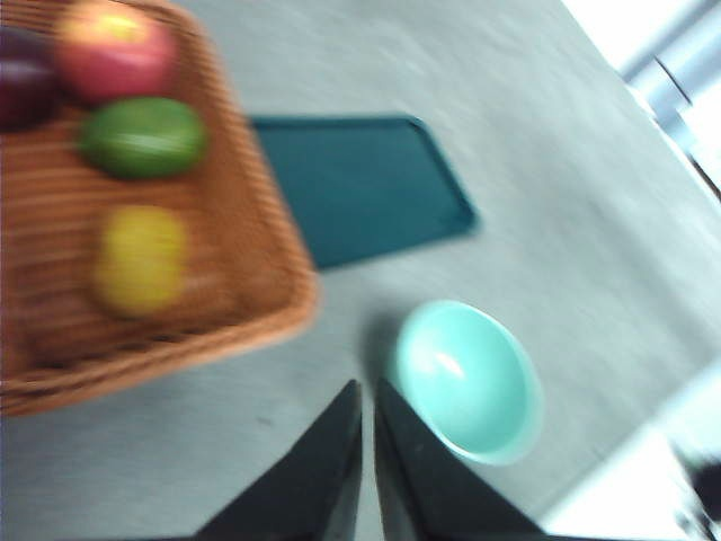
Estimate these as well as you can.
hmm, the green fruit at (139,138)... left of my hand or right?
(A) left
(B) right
A
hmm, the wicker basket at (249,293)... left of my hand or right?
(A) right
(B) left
B
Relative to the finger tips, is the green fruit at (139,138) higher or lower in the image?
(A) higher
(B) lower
A
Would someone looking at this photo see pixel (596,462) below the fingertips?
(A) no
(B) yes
B
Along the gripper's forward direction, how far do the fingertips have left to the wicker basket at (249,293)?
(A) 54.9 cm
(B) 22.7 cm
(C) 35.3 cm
B
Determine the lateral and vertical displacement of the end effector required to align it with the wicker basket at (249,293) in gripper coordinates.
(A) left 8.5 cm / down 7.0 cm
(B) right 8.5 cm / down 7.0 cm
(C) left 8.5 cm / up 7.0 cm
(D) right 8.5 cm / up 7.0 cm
A
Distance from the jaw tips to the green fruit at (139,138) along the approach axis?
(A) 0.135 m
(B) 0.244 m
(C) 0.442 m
B
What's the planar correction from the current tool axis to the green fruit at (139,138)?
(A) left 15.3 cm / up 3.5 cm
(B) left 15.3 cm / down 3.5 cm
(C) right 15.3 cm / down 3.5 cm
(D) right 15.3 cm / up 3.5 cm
A
